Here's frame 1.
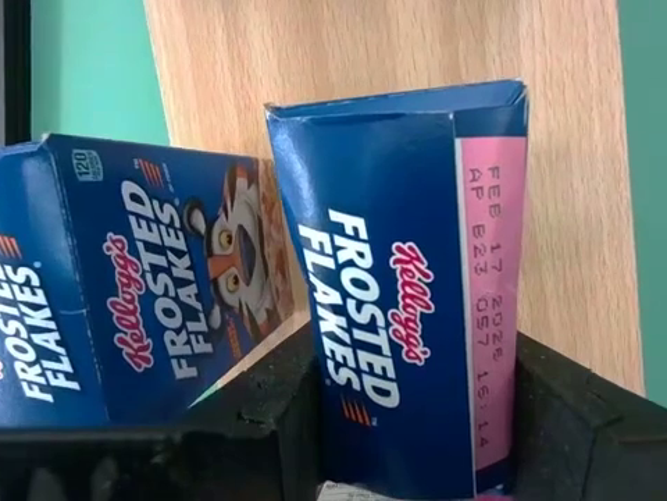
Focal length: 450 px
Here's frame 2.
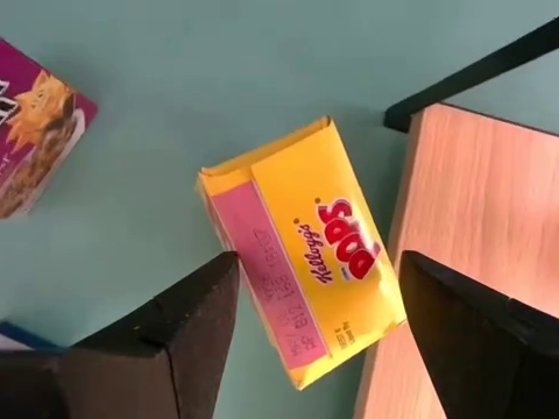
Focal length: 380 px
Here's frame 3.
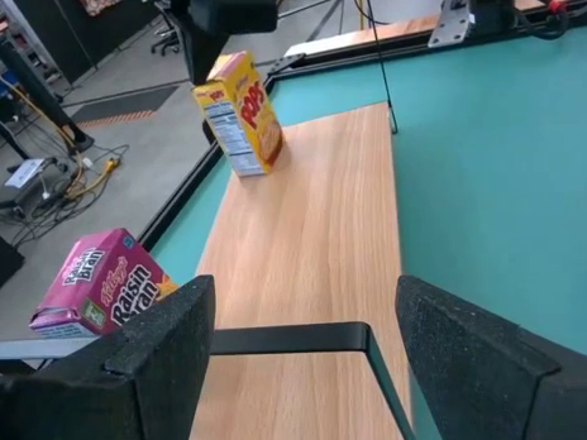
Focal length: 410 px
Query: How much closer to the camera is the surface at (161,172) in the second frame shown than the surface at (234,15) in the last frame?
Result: 8.2cm.
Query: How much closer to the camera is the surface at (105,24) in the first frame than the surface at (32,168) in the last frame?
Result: 280.7cm.
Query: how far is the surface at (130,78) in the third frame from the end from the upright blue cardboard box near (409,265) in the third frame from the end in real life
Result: Roughly 24.9cm.
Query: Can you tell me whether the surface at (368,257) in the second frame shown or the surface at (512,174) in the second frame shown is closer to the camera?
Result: The surface at (368,257) in the second frame shown.
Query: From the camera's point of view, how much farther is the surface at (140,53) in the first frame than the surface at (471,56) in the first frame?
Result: Roughly 7.7cm.
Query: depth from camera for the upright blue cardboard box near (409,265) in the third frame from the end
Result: Roughly 6.5cm.
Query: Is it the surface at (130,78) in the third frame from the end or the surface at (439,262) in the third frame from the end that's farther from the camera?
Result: The surface at (130,78) in the third frame from the end.
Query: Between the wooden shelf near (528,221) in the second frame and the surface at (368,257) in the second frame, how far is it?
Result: Roughly 15.5cm.
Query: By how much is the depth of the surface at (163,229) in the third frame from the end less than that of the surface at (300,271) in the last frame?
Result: 23.6cm.
